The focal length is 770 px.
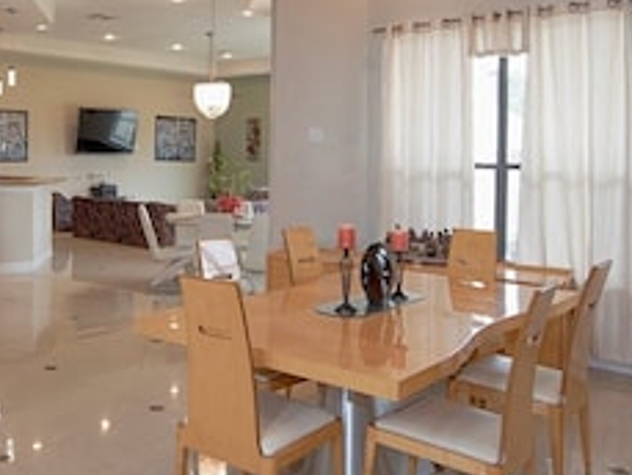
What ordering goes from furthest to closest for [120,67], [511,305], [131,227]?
[120,67], [131,227], [511,305]

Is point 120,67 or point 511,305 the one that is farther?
point 120,67

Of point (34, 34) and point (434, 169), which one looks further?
point (34, 34)

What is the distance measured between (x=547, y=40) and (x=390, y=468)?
3.20m

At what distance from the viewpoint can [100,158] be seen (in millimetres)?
13334

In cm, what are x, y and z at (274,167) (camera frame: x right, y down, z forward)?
(-38, -59, 647)

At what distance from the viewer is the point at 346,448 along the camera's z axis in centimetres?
325

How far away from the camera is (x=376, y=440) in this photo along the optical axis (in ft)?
9.88

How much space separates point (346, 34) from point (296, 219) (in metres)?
1.53

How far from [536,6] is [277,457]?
3873mm

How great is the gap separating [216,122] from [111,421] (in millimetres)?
12344

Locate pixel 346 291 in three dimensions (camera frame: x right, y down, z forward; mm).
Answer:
(90, 211, 3364)

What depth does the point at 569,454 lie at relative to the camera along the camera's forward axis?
4.15 metres

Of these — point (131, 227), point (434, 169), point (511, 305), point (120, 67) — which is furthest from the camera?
point (120, 67)

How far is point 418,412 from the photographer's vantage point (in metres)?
3.08

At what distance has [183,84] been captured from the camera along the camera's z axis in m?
15.0

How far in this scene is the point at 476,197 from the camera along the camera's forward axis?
605 cm

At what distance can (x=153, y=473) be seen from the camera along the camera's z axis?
3403 mm

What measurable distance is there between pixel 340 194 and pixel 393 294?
2.81 metres

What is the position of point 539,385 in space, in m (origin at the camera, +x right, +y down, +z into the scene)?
(0.87, 0.59, 3.64)

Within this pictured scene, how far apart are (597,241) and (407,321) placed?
8.39 feet

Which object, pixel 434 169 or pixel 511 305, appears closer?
pixel 511 305

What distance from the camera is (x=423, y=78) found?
19.6ft
